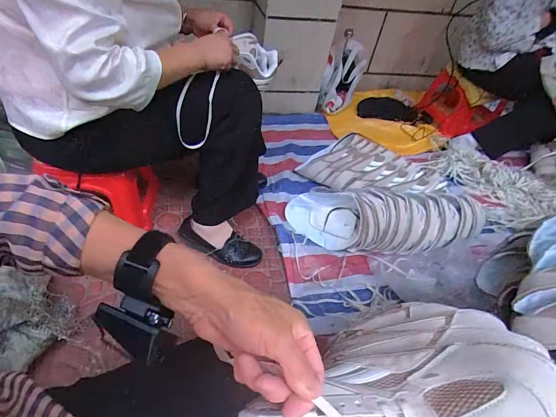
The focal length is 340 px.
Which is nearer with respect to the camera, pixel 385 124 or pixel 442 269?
pixel 442 269

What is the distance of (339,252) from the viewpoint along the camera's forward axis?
1.059 meters

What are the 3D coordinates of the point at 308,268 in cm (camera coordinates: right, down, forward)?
(8.7, 17.6, 101.0)

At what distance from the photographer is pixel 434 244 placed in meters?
1.052

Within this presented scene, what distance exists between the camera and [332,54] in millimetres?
1427

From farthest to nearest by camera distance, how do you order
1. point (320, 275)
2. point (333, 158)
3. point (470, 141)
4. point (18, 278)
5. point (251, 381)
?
point (470, 141) → point (333, 158) → point (320, 275) → point (18, 278) → point (251, 381)

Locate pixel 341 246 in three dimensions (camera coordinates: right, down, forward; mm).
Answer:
(193, 118, 1059)

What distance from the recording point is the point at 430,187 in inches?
44.68

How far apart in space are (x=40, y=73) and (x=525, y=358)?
0.761 metres

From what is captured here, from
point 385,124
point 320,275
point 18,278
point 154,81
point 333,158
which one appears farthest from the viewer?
point 385,124

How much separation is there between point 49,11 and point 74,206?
0.368 meters

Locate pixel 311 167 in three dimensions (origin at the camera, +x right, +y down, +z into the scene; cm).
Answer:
(11.9, -14.9, 122.7)

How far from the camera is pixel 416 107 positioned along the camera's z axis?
1.604 meters

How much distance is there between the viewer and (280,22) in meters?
1.179

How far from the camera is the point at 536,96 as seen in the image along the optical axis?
1.255 m

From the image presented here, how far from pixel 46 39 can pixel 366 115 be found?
54.45 inches

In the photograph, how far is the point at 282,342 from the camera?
0.232m

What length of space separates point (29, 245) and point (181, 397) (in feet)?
0.905

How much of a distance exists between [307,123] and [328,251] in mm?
720

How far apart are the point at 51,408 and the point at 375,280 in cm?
84.7

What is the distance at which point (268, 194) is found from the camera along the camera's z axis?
119.1 centimetres

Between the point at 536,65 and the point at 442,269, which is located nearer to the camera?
the point at 442,269

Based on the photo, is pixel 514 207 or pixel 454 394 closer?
pixel 454 394
